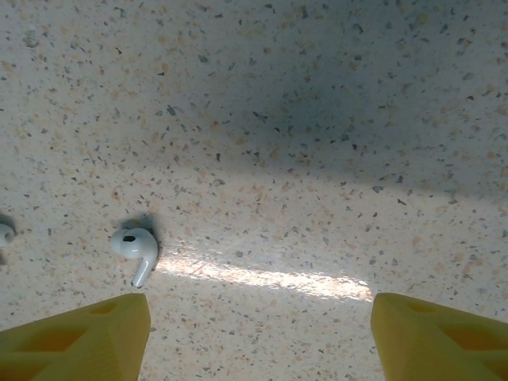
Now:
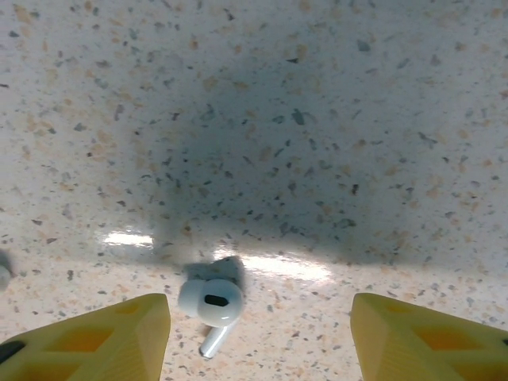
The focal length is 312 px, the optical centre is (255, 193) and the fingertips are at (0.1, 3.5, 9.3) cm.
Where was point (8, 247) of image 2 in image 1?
[11, 214]
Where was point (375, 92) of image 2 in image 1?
[217, 88]
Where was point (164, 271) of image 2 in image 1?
[106, 225]
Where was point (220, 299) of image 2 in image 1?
[130, 237]
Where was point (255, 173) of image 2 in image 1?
[151, 151]
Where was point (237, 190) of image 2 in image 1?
[142, 164]
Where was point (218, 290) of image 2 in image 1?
[132, 232]
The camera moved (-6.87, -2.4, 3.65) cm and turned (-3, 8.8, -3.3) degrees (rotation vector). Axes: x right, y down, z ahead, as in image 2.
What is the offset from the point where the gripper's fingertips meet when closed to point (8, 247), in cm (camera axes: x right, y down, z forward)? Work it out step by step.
Match in image 1: (11, 214)
Lens distortion: small
With the camera's turn undone = (11, 214) rotated by (3, -8.8, 3.3) degrees = (-78, 182)
Parallax in x = -78 - 8 = -86 px
Pixels from centre = -78 - 255 = -333 px
Depth = (focal length × move right - pixels from centre × move ahead) / parallax = (312 × (-6.87) - (-333) × 3.65) / (-86) = (-2143.44 - (-1215.45)) / (-86) = -927.99 / (-86) = 10.8 cm
Right of the camera = (x - centre x) × depth / focal length = (8 - 255) × 10.8 / 312 = -8.6 cm
Down from the camera = (y - centre y) × depth / focal length = (247 - 193) × 10.8 / 312 = 1.9 cm
From the fingertips = (right, down, depth) - fingertips = (-8.6, 1.9, 10.8) - (0.1, 3.5, 9.3) = (-8.7, -1.6, 1.5) cm
Would closing now pinch that exact spot? no
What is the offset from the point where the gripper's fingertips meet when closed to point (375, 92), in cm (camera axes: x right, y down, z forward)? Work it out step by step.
Match in image 1: (217, 88)
Lens distortion: small
With the camera's turn undone = (217, 88) rotated by (3, -8.8, 3.3) degrees = (173, 62)
Parallax in x = 173 - 375 = -202 px
Pixels from centre = 173 - 255 = -82 px
Depth = (focal length × move right - pixels from centre × move ahead) / parallax = (312 × (-6.87) - (-82) × 3.65) / (-202) = (-2143.44 - (-299.3)) / (-202) = -1844.14 / (-202) = 9.1 cm
Right of the camera = (x - centre x) × depth / focal length = (375 - 255) × 9.1 / 312 = 3.5 cm
Down from the camera = (y - centre y) × depth / focal length = (92 - 193) × 9.1 / 312 = -2.9 cm
From the fingertips = (right, down, depth) - fingertips = (3.5, -2.9, 9.1) - (0.1, 3.5, 9.3) = (3.4, -6.4, -0.2) cm
Would closing now pinch that exact spot? no
